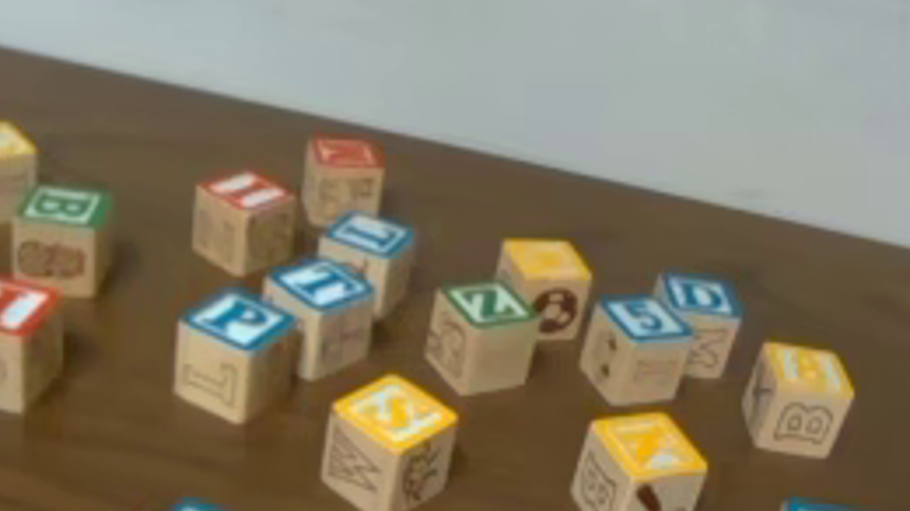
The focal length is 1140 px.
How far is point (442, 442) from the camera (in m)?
0.358
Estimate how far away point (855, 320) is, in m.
0.540
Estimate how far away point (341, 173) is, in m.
0.500
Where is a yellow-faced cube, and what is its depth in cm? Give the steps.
Pixel: (390, 442)
Opposite edges: (333, 411), (444, 485)
Size in pixels = sqrt((444 - 333)^2 + (485 - 411)^2) = 133 px
Physical size ≈ 4.3 cm
Depth = focal length * physical size / size in pixels = 1140 * 4.3 / 133 = 36.9 cm
